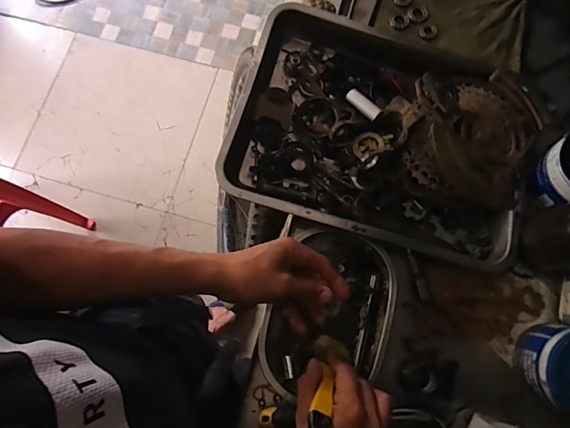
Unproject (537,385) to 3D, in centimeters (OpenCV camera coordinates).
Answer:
(29.2, 19.8, 48.2)

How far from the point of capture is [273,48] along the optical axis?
0.58m

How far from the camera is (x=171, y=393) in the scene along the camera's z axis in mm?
413

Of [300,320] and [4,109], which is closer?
[300,320]

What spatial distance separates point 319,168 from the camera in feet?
1.81

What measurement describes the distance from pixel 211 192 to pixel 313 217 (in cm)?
99.7

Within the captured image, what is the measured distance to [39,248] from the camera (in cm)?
38.2

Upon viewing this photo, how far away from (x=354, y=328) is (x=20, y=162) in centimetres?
143.7

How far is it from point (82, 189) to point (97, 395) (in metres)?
1.32

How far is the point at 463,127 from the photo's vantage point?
1.723 feet

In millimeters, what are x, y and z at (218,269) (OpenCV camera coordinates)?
(-69, 57, 421)

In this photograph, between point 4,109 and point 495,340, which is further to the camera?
point 4,109

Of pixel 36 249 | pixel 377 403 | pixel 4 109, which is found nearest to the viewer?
pixel 36 249

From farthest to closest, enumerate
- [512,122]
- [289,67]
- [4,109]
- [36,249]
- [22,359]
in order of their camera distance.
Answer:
[4,109], [289,67], [512,122], [36,249], [22,359]

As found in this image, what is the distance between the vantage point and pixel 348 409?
0.40 metres

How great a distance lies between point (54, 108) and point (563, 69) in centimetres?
159.0

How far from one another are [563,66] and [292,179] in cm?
44.6

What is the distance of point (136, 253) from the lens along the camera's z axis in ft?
1.35

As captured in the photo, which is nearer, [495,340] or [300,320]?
[300,320]

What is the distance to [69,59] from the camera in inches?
60.71

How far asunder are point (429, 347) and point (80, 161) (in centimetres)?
138.0

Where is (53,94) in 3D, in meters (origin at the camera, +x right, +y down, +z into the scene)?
(-0.882, -0.455, 1.521)

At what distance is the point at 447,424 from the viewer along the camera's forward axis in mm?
515
